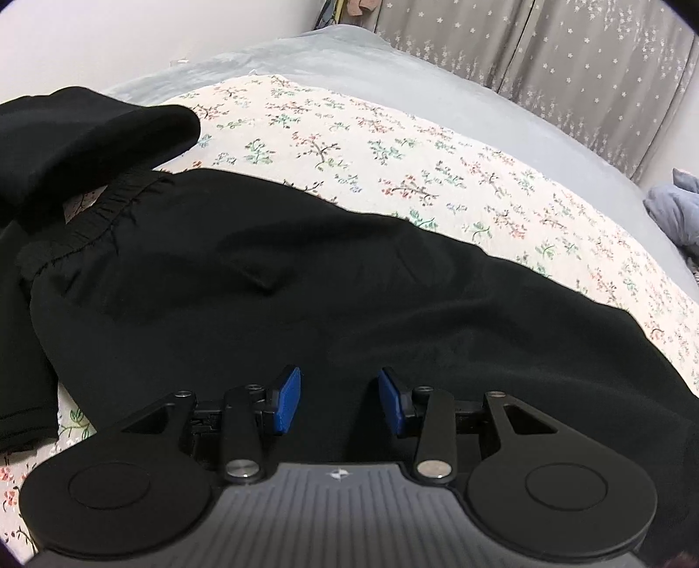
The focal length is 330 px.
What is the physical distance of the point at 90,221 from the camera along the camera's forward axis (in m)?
0.17

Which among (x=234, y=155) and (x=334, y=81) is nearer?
(x=234, y=155)

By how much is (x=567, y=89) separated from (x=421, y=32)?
3.519 feet

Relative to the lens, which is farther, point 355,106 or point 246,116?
point 355,106

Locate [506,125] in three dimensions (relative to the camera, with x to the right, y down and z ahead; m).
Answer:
(0.382, -0.420, 0.628)

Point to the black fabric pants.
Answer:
[332, 284]

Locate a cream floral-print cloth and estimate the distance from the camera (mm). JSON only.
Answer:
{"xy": [393, 144], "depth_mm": 329}

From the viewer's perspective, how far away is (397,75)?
65.2cm

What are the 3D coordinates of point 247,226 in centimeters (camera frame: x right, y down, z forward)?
(-5.7, -4.4, 18.0)

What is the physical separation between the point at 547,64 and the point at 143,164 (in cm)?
239.6

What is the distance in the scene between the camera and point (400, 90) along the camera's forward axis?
1.825 ft

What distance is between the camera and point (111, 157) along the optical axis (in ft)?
0.67

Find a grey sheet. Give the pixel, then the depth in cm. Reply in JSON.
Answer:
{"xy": [415, 74], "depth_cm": 72.1}

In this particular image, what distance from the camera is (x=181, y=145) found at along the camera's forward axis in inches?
10.18

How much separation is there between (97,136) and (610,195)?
991mm

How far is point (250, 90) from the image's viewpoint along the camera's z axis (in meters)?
0.38

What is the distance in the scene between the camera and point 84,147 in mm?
171

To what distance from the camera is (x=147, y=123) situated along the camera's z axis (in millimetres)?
218

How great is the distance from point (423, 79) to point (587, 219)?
0.59 m

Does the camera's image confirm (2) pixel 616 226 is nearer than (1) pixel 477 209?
No
